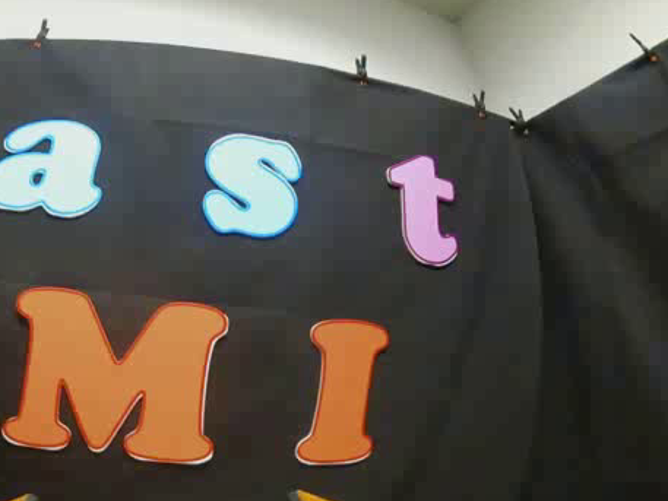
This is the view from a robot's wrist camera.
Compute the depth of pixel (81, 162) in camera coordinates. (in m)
Estimated at 0.666 m.
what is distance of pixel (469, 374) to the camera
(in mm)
Roughly 832 mm.
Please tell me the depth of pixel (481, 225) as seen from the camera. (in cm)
The camera is 93.9 cm from pixel (481, 225).
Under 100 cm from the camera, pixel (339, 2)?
no
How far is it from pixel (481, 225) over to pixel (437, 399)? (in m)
My estimate is 0.389 m.
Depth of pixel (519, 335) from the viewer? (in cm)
Roughly 90.2 cm from the viewpoint.
